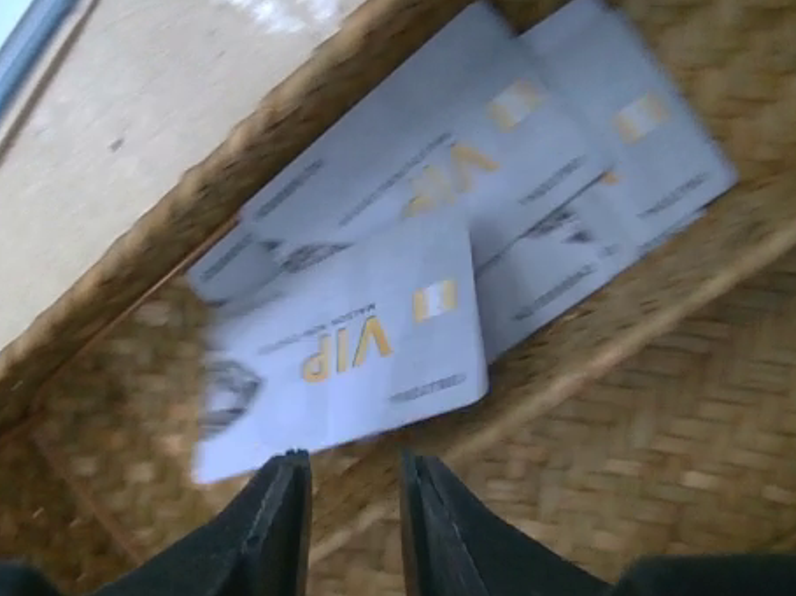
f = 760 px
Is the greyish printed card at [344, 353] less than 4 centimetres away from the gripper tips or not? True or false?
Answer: False
